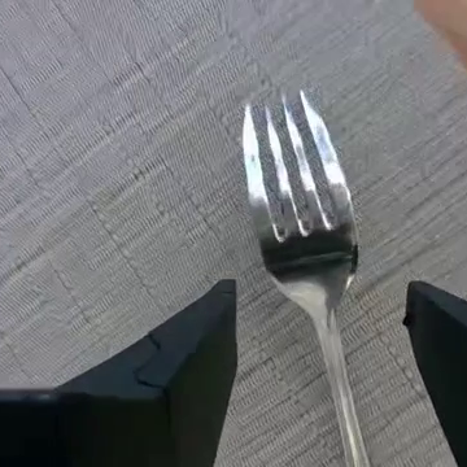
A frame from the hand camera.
| the silver metal fork seen at (314, 252) separation from fingertips | 2 cm. |
